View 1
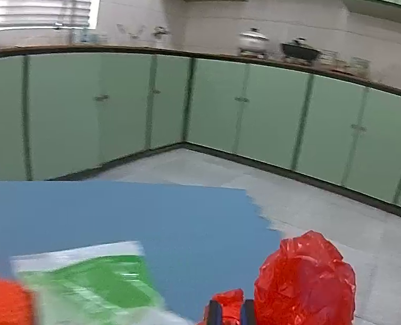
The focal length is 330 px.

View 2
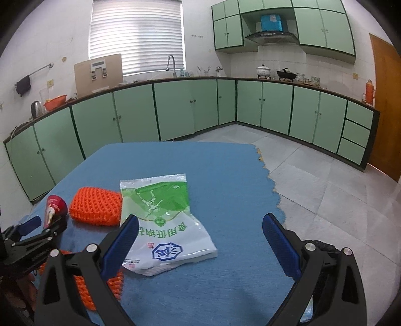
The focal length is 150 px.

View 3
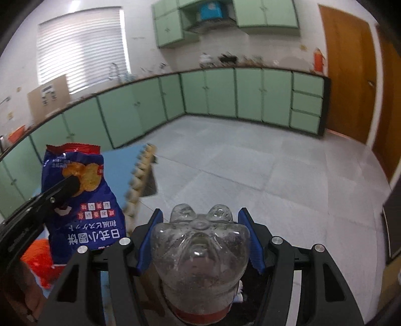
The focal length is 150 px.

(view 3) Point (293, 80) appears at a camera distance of 1.3 m.
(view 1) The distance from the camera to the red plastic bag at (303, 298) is 0.1 m.
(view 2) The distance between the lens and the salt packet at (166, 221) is 0.2 m.
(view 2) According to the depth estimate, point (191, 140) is 1.9 m from the camera.
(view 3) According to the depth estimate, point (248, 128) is 1.8 m from the camera.
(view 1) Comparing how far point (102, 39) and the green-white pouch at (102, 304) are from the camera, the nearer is the green-white pouch at (102, 304).
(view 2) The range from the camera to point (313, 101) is 1.3 m.
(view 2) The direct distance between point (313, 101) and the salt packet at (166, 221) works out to 2.0 m.
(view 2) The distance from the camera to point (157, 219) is 0.2 m.
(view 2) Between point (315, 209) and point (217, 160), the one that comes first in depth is point (217, 160).
